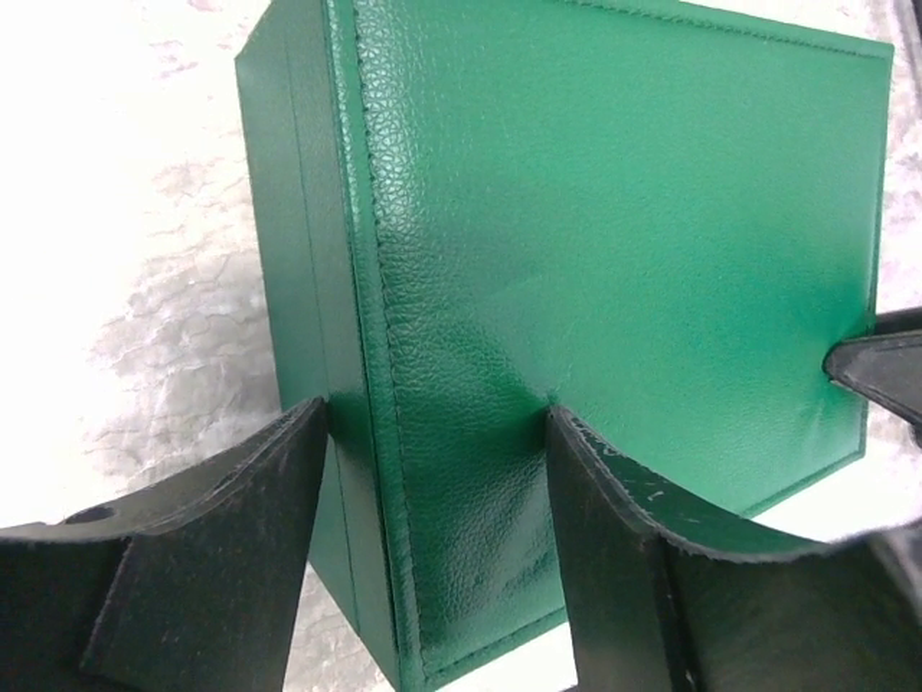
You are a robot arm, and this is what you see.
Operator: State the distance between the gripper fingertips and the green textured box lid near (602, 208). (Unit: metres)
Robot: 0.070
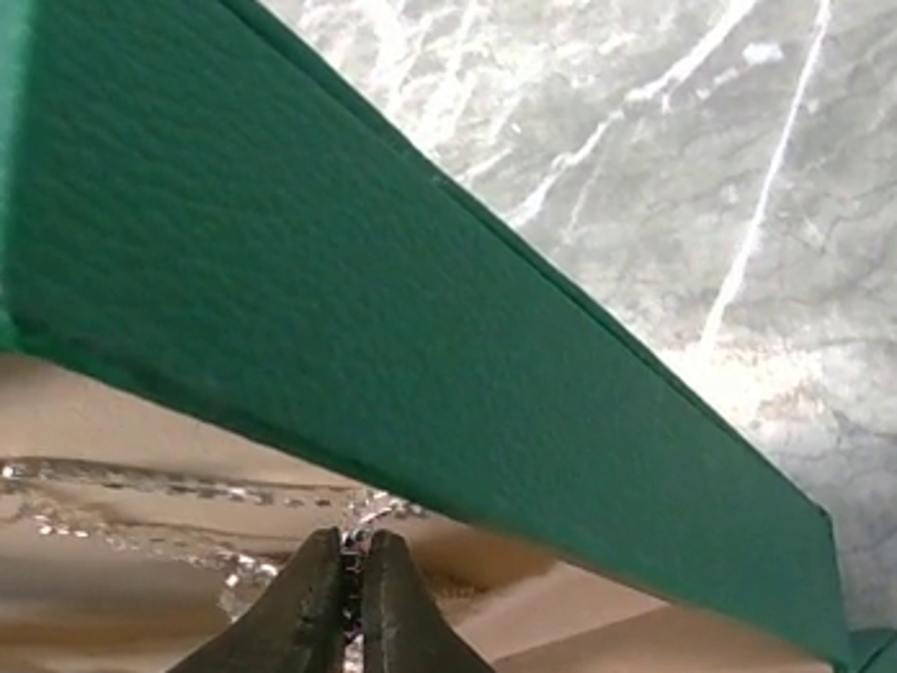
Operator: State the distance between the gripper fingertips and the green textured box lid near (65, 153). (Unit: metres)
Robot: 0.096
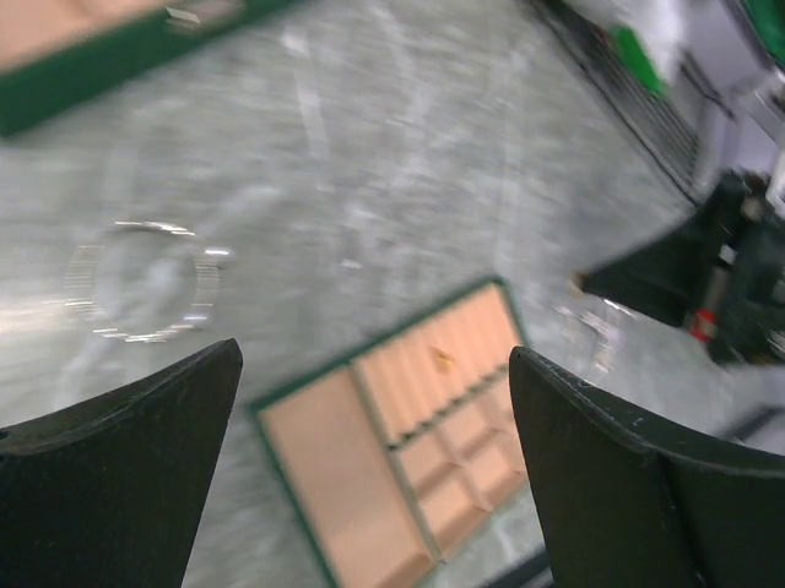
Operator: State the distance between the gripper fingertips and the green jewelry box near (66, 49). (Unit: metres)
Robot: 0.198
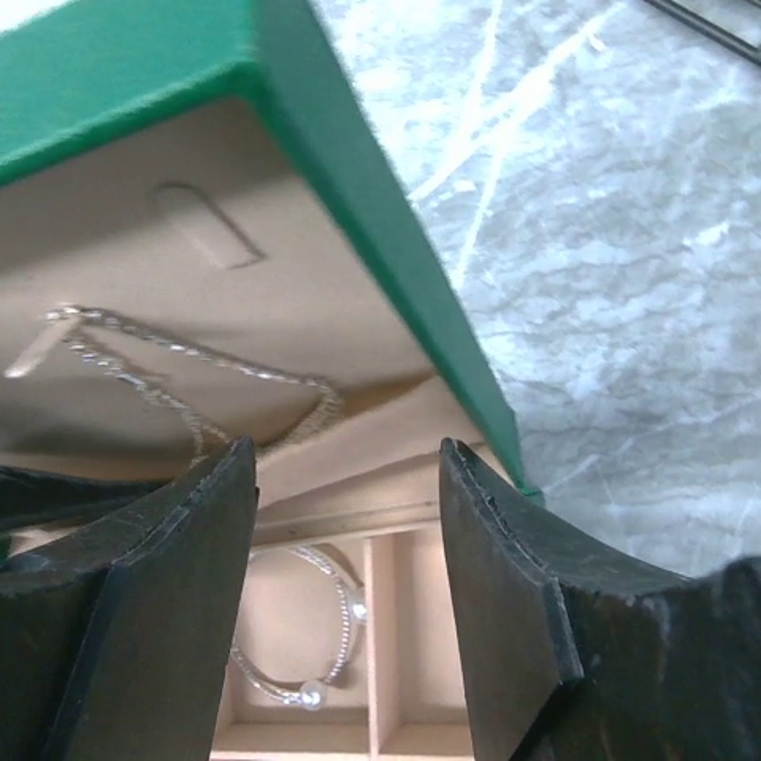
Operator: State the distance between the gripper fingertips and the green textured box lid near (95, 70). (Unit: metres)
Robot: 0.096
